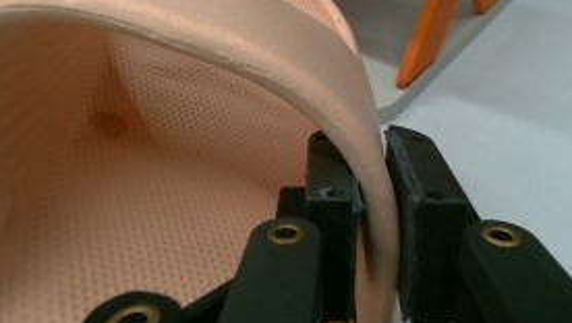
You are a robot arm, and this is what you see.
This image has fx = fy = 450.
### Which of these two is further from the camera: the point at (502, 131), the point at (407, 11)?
point at (407, 11)

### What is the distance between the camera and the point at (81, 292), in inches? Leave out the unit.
4.9

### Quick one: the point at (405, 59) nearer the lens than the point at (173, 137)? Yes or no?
no

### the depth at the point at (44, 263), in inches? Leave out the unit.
5.2

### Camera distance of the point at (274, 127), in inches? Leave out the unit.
6.6

